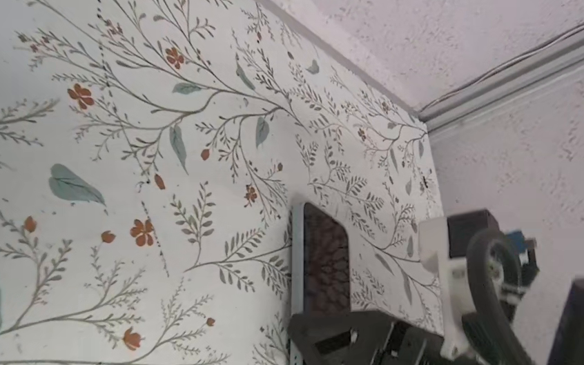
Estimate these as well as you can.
Q: nearer the camera? the spot at pixel (503, 72) or the spot at pixel (48, 112)
A: spot at pixel (48, 112)
Q: Compare the depth of the spot at pixel (125, 103) and the spot at pixel (76, 353). Which is farther?
A: spot at pixel (125, 103)
Q: What's the z-distance of the spot at pixel (433, 38) from the camera? Report lengths in inches. Just the number.
A: 25.4
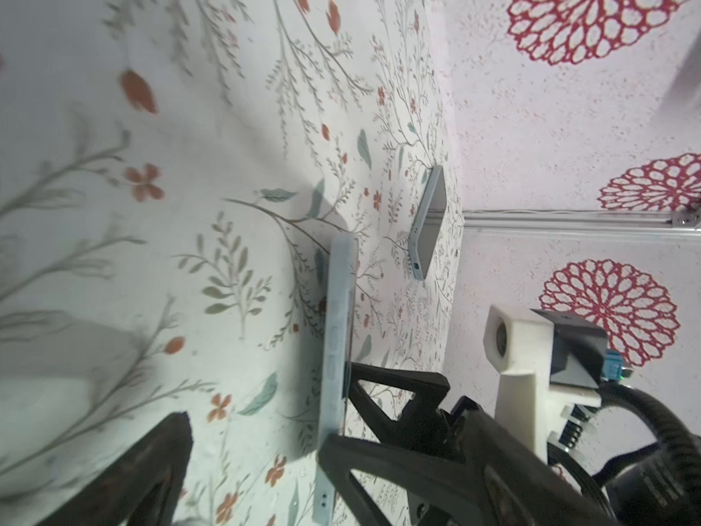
Q: nearer the camera? the spot at pixel (482, 28) or the spot at pixel (366, 310)
A: spot at pixel (366, 310)
Q: Compare the depth of the spot at pixel (273, 462) and the spot at pixel (93, 228). Which is farther?
A: spot at pixel (273, 462)
Q: What's the z-distance of the spot at pixel (30, 498) from the camera? Report lengths in inches. Just the number.
A: 2.9
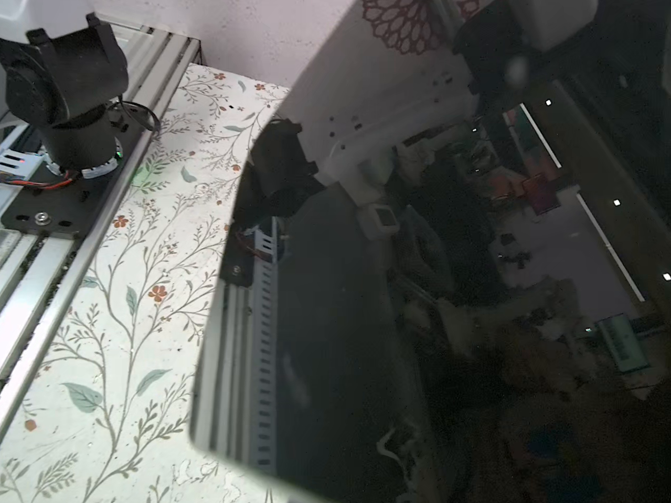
Q: nearer the camera? the spot at pixel (54, 245) or the spot at pixel (29, 25)
A: spot at pixel (29, 25)
Q: What's the z-distance of the spot at pixel (117, 294) from the camera? Report lengths in inches. Just the number.
A: 13.7
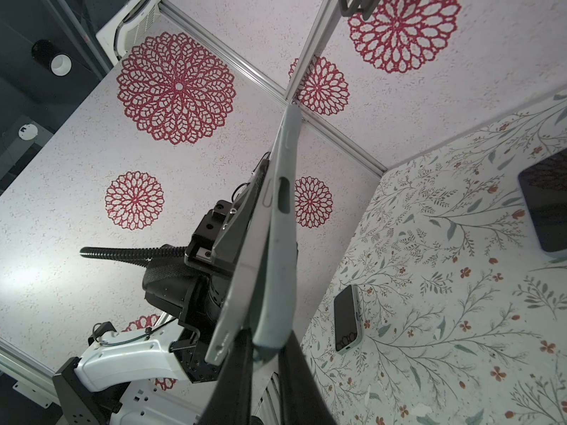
Q: nearer the camera? the spot at pixel (520, 302) or the spot at pixel (108, 277)
A: spot at pixel (520, 302)
Q: What's the z-distance of the spot at pixel (437, 379) from the camera? Report lengths in inches. Just the number.
A: 13.4
